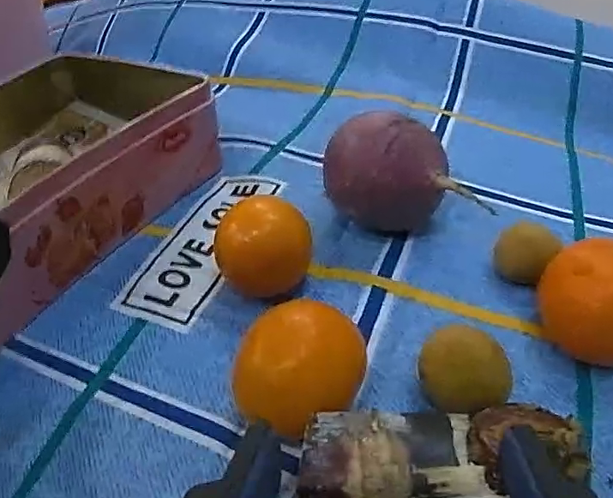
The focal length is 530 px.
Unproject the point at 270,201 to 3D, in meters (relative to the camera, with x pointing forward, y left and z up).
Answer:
(0.190, 0.013, 0.017)

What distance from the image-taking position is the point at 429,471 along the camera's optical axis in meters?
0.10

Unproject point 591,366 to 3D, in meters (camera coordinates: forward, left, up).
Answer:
(0.159, -0.098, -0.040)

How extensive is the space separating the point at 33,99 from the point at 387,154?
24.7 centimetres

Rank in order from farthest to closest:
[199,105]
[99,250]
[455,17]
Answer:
[455,17] → [199,105] → [99,250]

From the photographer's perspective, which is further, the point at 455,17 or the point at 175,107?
the point at 455,17

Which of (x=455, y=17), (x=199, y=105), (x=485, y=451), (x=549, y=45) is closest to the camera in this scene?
(x=485, y=451)

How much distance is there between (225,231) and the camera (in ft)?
0.61

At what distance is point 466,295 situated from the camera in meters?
0.19

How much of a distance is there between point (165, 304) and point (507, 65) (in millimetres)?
268

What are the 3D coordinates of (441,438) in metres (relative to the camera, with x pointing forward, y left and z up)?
(0.107, -0.029, -0.041)

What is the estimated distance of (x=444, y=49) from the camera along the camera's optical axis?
1.101ft

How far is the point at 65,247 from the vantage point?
19.8cm

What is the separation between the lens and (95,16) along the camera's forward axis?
0.45 metres

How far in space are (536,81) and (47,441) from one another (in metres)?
0.33

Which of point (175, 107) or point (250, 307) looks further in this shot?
point (175, 107)

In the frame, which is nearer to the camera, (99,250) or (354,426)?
(354,426)

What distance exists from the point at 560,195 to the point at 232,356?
0.18 meters

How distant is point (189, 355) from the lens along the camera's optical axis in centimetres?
17.2

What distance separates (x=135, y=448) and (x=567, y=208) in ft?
0.70

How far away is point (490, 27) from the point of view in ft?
1.08

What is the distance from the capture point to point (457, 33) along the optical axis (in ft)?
1.10

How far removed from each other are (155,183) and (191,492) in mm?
167
